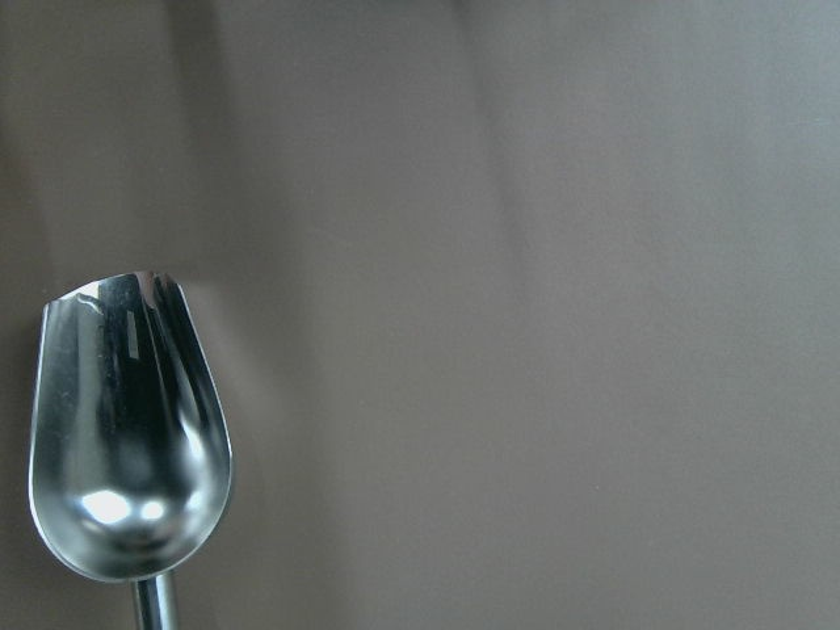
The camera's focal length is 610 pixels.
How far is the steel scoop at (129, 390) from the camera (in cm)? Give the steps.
Physical size ≈ 14.9 cm
Opposite edges: (129, 273), (129, 580)
Apparent size = 580 − 273 = 307 px
Depth = focal length × physical size / apparent size = 610 × 14.9 / 307 = 29.6 cm
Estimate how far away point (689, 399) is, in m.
0.330
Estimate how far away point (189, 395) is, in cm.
30.4
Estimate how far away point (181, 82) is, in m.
0.317
